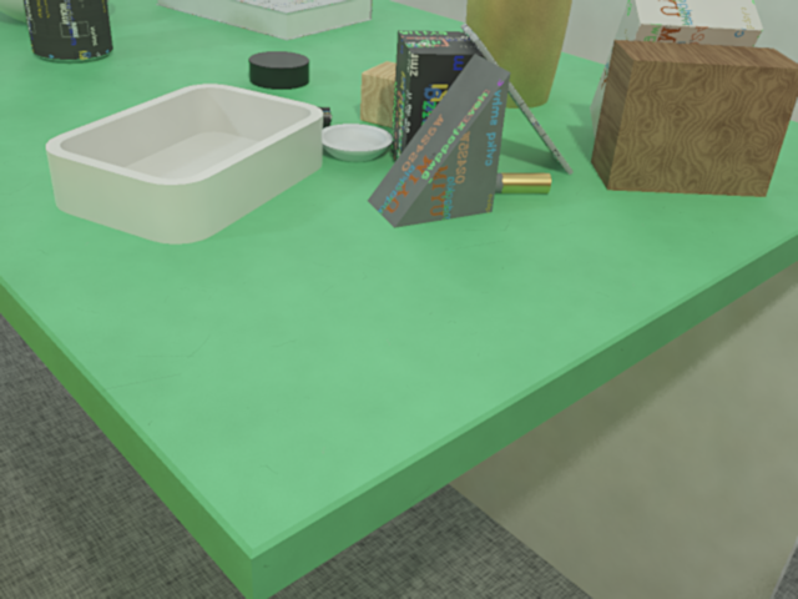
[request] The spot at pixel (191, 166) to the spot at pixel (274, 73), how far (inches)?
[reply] 8 inches
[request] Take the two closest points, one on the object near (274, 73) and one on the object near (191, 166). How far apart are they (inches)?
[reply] 5 inches
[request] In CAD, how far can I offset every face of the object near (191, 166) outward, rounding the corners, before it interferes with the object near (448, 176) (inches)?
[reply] 2 inches
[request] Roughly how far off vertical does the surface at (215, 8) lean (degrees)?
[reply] 0°
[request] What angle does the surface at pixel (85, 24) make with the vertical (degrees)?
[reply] 0°
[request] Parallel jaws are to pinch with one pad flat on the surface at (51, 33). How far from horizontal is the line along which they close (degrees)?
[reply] 0°
